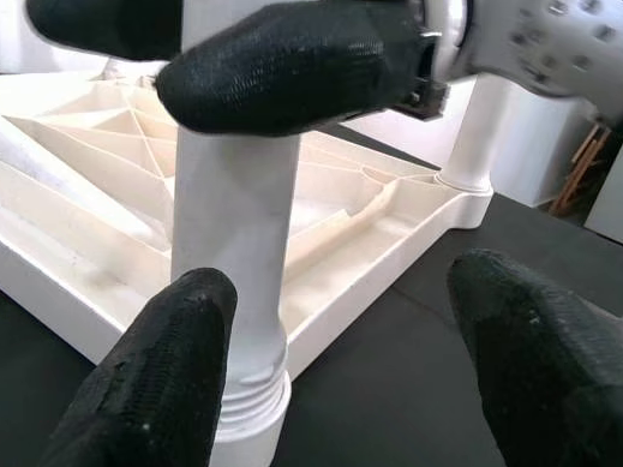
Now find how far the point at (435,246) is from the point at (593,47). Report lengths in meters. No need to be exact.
About 0.26 m.
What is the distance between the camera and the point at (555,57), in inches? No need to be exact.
About 7 in.
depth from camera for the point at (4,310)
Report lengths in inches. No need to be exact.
About 10 in.
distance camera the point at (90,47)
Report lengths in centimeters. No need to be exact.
About 16 cm.
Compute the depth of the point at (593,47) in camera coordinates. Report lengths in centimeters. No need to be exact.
About 17 cm.
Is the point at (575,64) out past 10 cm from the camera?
Yes.
